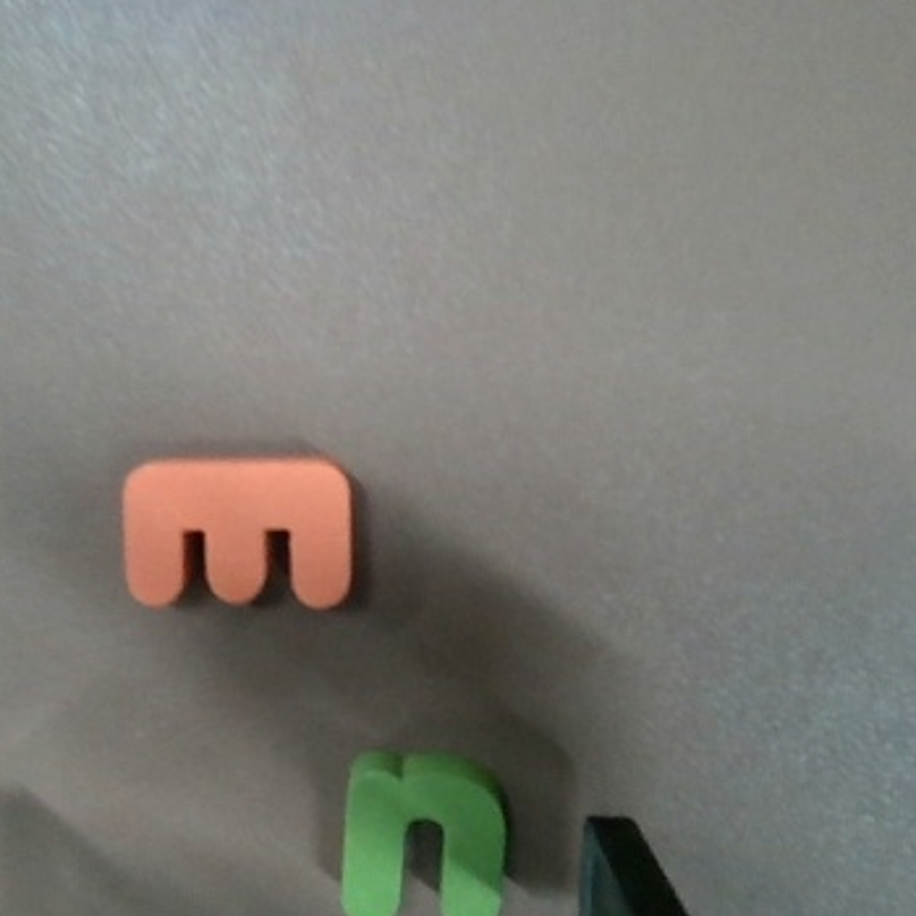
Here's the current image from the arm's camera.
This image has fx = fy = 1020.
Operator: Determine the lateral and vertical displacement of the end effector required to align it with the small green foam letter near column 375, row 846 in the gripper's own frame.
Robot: 0.014 metres right, 0.011 metres up.
